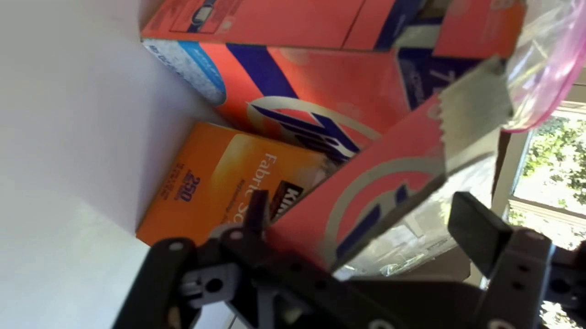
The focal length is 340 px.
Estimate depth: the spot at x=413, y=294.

roughly 9.0 cm

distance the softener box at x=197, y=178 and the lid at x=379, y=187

roughly 17.3 cm

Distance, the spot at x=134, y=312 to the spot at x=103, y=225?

roughly 18.6 cm

